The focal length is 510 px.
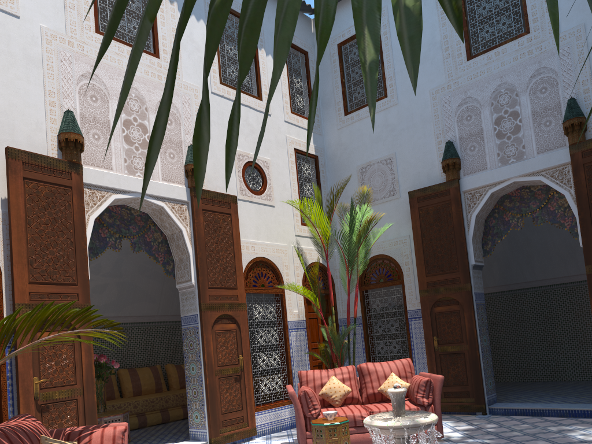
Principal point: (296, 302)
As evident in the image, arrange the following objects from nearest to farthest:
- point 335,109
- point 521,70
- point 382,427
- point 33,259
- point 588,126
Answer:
point 382,427
point 33,259
point 588,126
point 521,70
point 335,109

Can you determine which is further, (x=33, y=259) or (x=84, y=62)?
(x=84, y=62)

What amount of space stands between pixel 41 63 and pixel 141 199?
396 cm

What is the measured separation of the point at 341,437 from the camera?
3810 millimetres

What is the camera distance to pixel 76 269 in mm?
3940

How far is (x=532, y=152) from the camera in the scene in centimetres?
499

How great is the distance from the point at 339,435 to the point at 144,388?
3.59 metres

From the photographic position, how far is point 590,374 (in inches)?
263

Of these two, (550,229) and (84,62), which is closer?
(84,62)

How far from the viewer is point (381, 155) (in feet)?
20.2

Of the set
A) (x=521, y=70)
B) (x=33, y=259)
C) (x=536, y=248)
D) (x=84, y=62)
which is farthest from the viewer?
(x=536, y=248)

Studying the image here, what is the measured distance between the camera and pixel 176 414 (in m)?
6.39

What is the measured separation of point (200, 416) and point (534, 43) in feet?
16.0

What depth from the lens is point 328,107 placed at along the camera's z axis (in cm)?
668

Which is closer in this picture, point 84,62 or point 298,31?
point 84,62

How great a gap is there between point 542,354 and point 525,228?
70.7 inches

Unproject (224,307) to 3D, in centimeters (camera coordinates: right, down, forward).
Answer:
(-71, 6, 501)

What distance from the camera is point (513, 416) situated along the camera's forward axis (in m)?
5.09

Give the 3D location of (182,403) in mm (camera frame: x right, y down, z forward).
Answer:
(-1451, 1300, 6503)

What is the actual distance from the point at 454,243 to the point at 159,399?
394 centimetres

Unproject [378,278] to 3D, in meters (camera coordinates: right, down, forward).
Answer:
(1.01, -0.28, 6.19)

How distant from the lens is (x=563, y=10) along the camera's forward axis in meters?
4.80

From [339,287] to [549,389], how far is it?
286 cm
